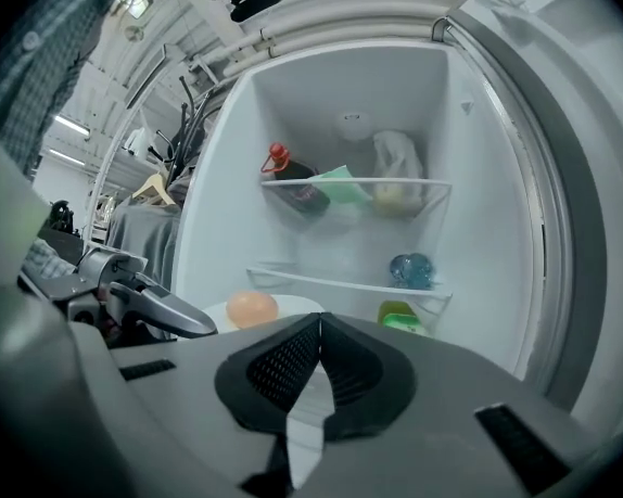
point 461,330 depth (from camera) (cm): 17.8
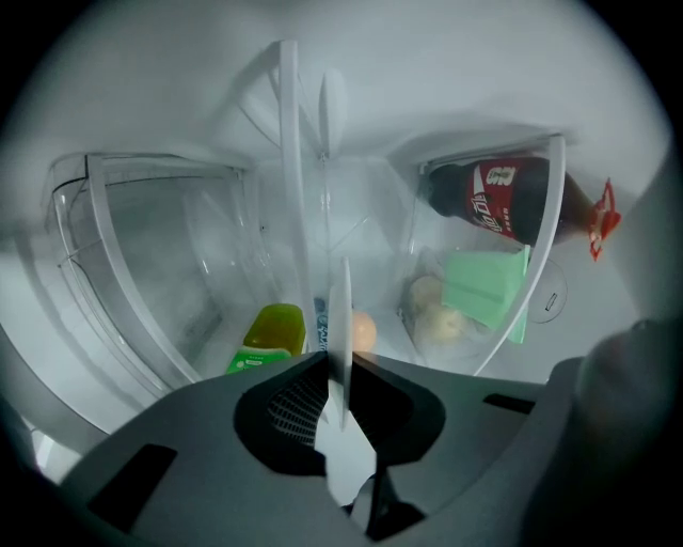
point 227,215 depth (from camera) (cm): 29.5
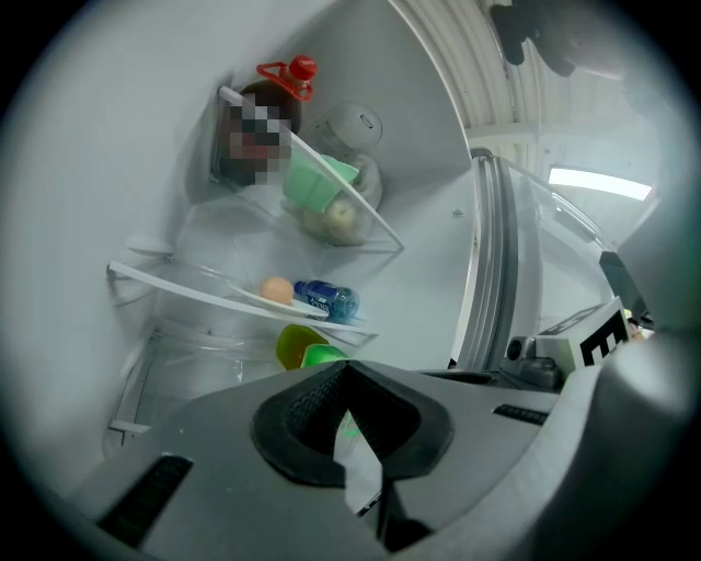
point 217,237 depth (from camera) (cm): 32.3
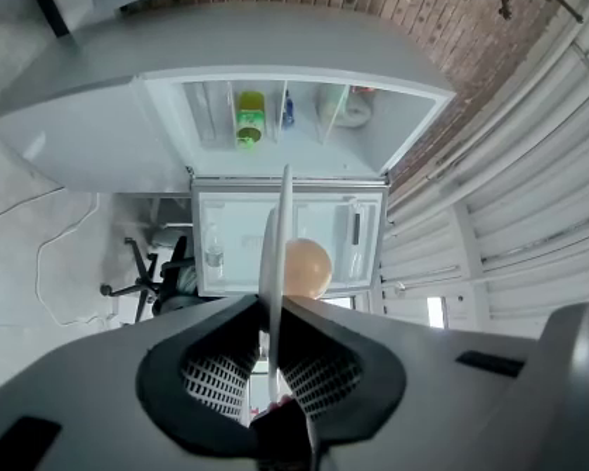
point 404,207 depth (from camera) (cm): 222.4
